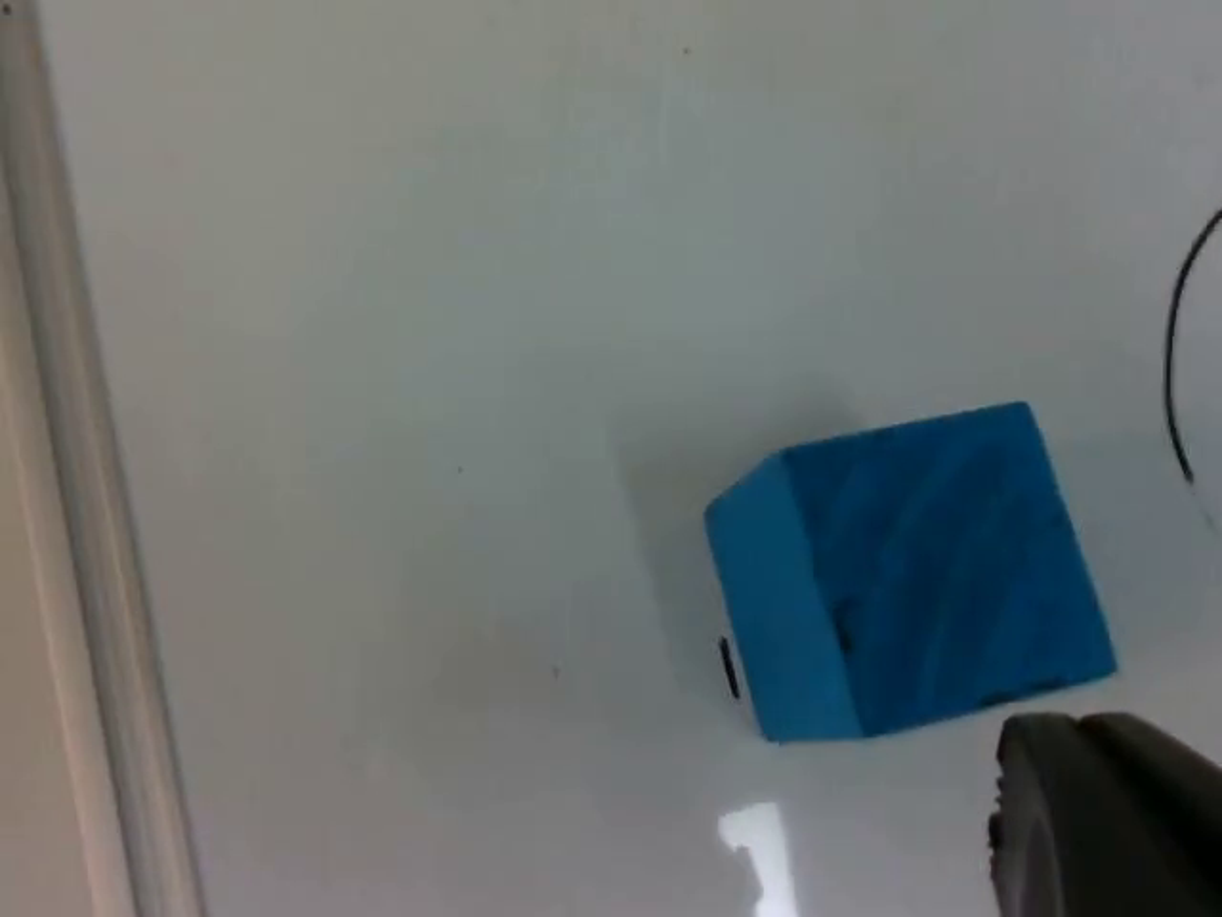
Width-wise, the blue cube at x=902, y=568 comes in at 6.9 centimetres.
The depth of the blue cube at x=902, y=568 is 19.8 centimetres.
